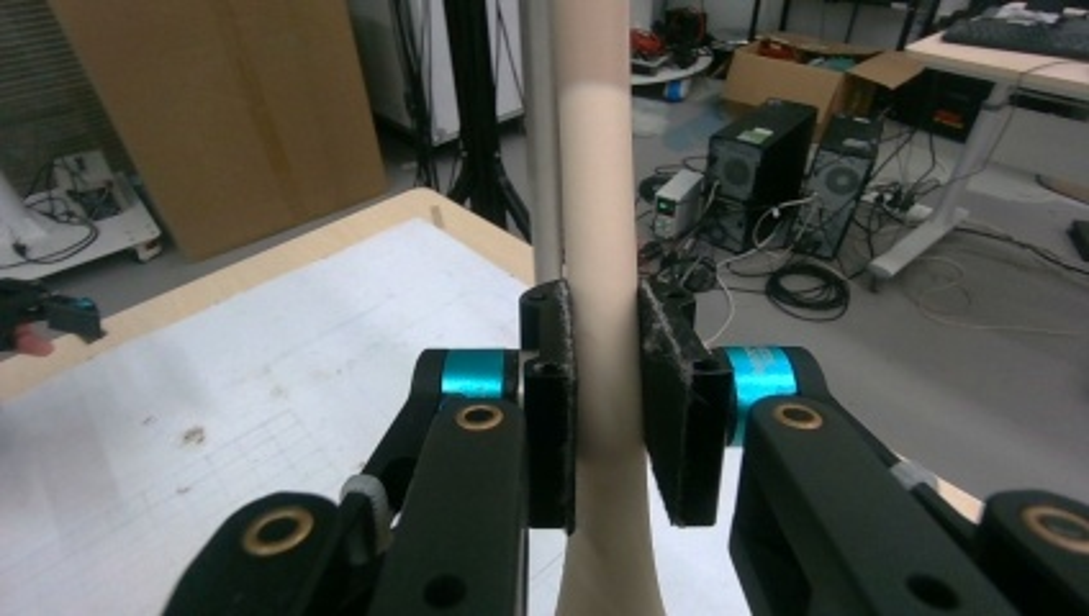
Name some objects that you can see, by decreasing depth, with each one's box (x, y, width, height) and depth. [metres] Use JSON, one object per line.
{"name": "open cardboard box", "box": [724, 33, 198, 106], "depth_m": 2.414}
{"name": "large brown cardboard panel", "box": [51, 0, 334, 259], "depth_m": 1.721}
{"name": "white power supply box", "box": [652, 169, 52, 70], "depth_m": 1.720}
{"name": "coiled black cable", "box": [765, 262, 85, 59], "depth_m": 1.579}
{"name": "black tripod", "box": [444, 0, 88, 241], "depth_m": 1.571}
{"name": "black computer tower", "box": [704, 100, 113, 152], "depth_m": 1.538}
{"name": "black computer tower", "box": [788, 116, 93, 143], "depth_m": 1.521}
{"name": "black keyboard", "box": [943, 18, 146, 44], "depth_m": 1.268}
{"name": "white desk", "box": [868, 33, 221, 249], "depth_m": 1.105}
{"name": "white desk", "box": [0, 190, 745, 423], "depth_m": 0.527}

